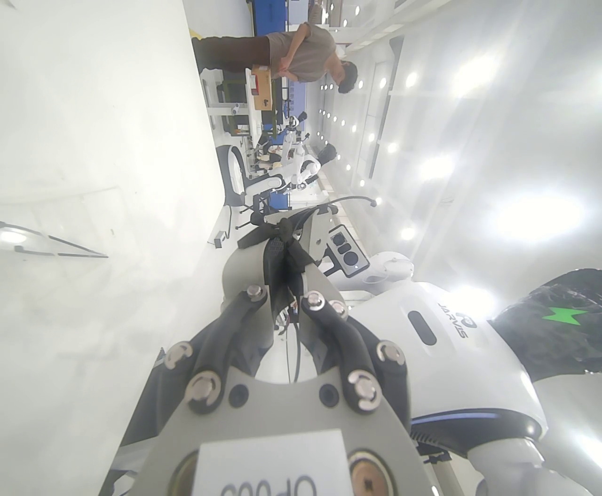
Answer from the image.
[request] Distance from camera to the spot at x=166, y=324: does it exceed 170 mm?
(a) No
(b) Yes
[reply] (b)
[request] From the camera, how far is the spot at x=64, y=11?
(a) 221 mm
(b) 127 mm
[reply] (a)
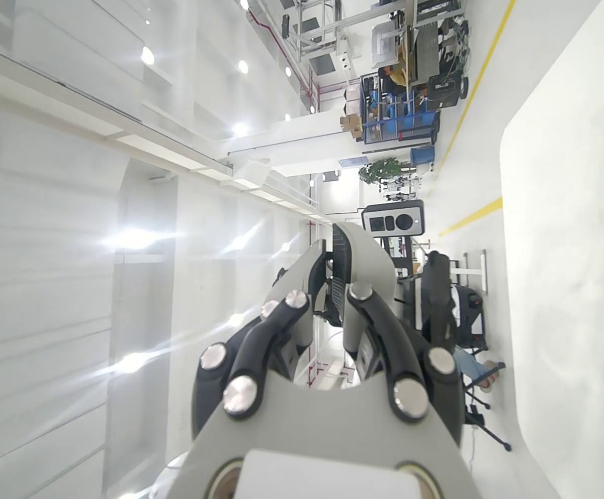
[request] Distance from camera to the spot at x=133, y=8: does it exceed 2600 mm?
(a) Yes
(b) No
[reply] (a)
[request] From the camera, how far is the spot at x=259, y=255?
(a) 6170 mm
(b) 36490 mm
(c) 11158 mm
(d) 20178 mm
[reply] (a)
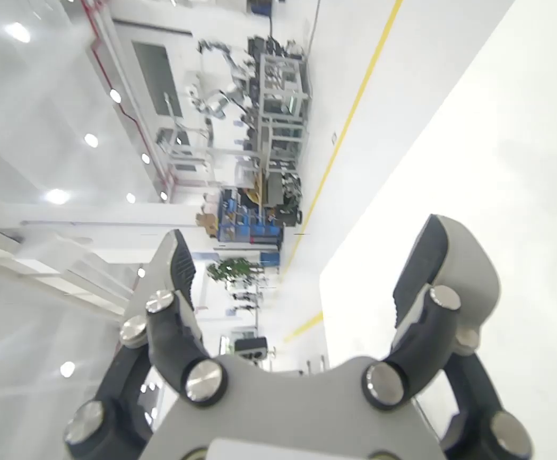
[request] Distance from camera to the spot at x=62, y=100: does it exceed 3600 mm?
(a) No
(b) Yes
[reply] (b)
[request] From the camera, how far is the spot at x=300, y=339?
(a) 6050 mm
(b) 9572 mm
(c) 15144 mm
(d) 3824 mm
[reply] (d)
